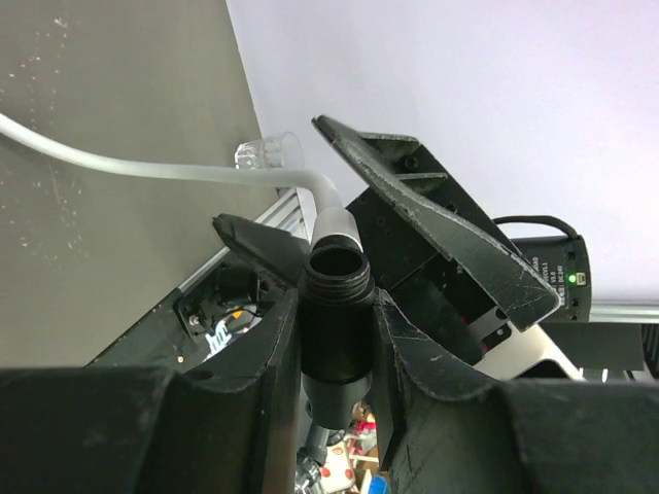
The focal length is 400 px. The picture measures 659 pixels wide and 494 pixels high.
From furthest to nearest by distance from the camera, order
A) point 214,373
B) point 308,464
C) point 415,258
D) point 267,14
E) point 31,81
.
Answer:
point 308,464 → point 267,14 → point 31,81 → point 415,258 → point 214,373

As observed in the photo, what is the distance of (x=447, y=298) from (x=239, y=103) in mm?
587

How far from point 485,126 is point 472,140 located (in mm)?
31

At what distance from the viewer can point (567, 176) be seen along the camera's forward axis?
662mm

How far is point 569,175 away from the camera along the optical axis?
2.166ft

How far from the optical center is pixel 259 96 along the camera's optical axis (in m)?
0.724

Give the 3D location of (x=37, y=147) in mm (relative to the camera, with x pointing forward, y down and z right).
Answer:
(360, -91, -269)

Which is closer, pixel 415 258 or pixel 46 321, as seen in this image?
pixel 415 258

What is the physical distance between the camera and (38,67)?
371 mm

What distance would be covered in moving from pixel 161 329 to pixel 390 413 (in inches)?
18.54

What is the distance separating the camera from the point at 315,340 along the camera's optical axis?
0.405ft

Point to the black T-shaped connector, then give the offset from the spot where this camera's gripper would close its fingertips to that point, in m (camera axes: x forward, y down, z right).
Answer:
(335,319), offset (-0.030, 0.002, -0.001)

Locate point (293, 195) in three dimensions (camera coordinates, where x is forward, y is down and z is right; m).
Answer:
(0.856, -0.112, -0.087)

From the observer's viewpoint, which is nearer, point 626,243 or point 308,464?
point 626,243

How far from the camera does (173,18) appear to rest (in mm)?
537

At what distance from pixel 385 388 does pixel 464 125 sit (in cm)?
65.4

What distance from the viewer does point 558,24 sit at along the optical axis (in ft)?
1.873

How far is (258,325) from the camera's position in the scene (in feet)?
0.347
